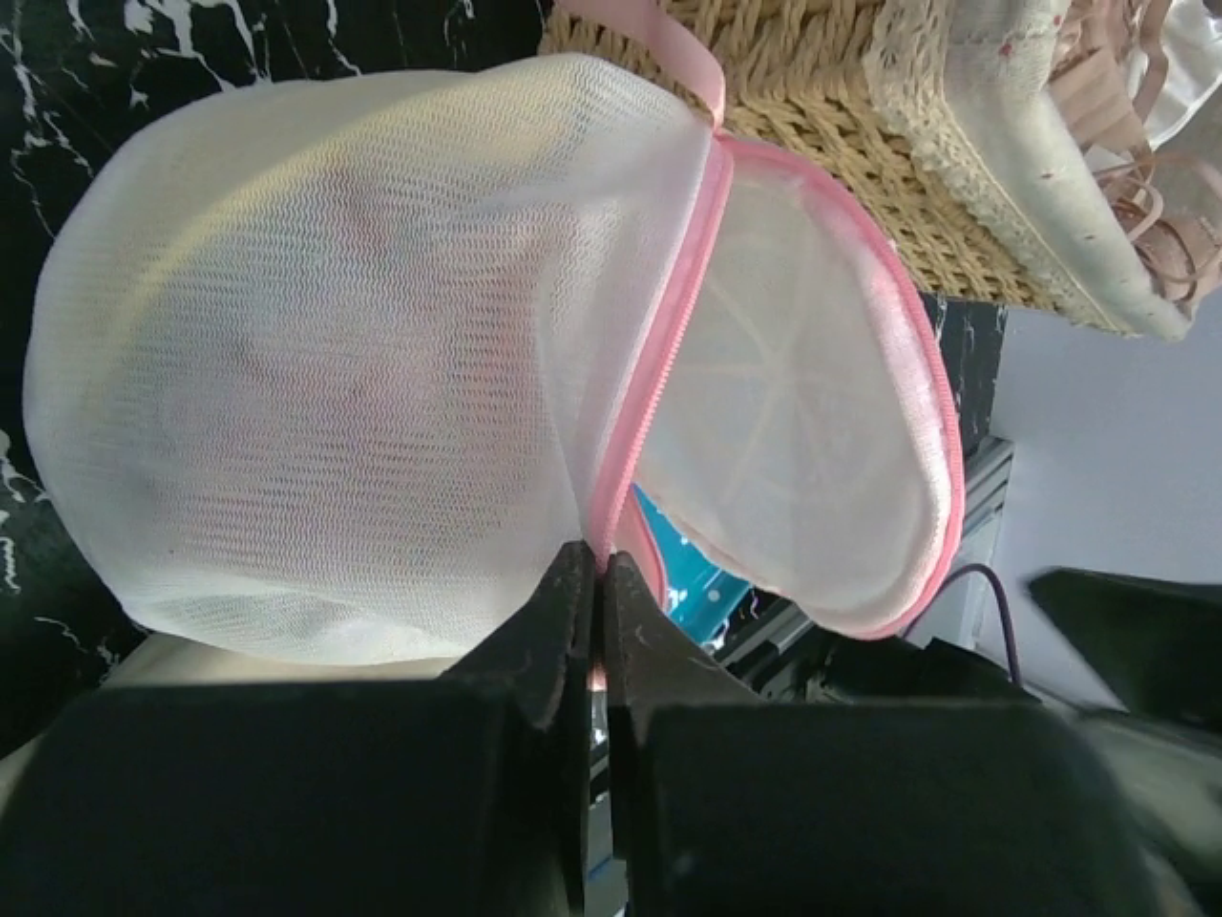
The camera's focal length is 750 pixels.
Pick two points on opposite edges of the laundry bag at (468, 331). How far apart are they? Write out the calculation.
Physical span: about 20.3 cm
Opposite edges: (29, 356), (920, 307)
Span in pixels = sqrt((920 - 29)^2 + (356 - 307)^2) = 892 px
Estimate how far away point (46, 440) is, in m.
0.170
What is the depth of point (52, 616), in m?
0.229
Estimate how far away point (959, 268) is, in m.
0.345
